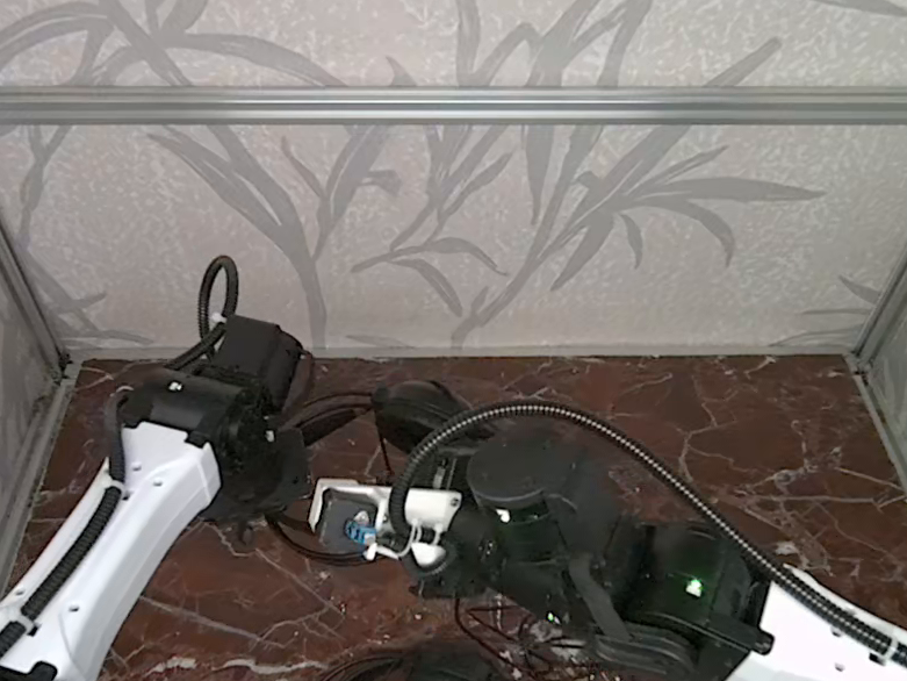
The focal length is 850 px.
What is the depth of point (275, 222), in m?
1.108
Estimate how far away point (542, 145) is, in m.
1.035
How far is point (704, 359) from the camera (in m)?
1.239
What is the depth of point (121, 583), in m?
0.500
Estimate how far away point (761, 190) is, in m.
1.078
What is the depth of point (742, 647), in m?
0.430
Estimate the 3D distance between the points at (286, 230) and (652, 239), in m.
0.484
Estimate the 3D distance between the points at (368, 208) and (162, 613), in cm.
55.9
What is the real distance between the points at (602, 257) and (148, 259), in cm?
61.3
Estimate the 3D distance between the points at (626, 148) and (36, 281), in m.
0.795
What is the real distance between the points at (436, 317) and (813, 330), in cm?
55.9
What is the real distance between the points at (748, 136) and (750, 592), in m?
0.750
